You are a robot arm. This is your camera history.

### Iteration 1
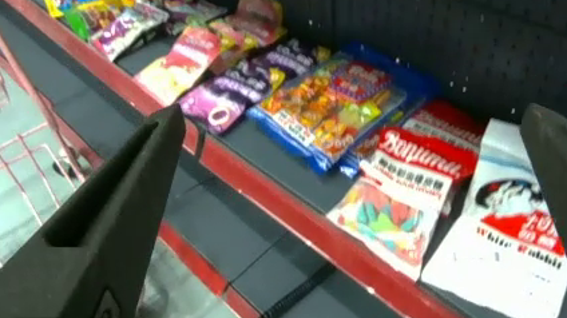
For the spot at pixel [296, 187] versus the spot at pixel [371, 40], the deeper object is the spot at pixel [371, 40].
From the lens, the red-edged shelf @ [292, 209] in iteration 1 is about 56.7 centimeters away.

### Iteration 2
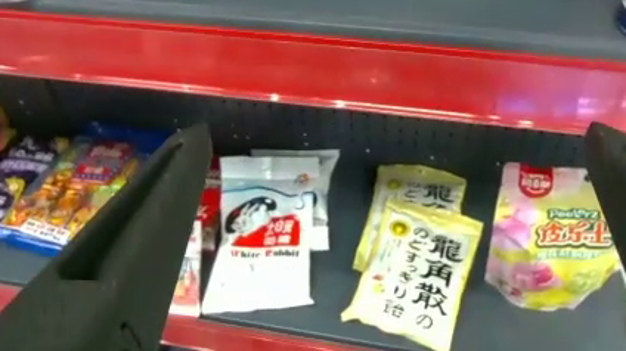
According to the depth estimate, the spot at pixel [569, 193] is 48.3 centimeters from the camera.
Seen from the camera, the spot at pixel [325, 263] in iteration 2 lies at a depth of 66.0 centimeters.
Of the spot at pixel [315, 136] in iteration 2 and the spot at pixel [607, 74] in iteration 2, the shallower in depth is the spot at pixel [607, 74] in iteration 2.

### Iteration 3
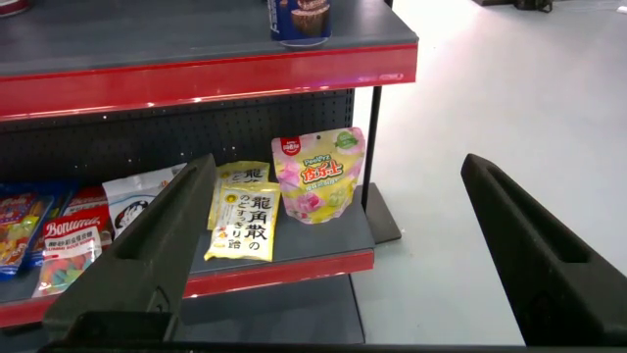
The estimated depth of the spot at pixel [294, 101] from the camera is 72.7 centimeters.
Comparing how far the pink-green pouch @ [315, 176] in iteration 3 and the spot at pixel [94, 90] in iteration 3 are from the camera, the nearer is the spot at pixel [94, 90] in iteration 3.
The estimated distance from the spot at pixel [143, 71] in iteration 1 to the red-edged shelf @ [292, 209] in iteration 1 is 39.2 centimeters.
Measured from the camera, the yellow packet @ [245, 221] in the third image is 67.2 centimeters away.
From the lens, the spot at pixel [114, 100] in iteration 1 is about 139.5 centimeters away.
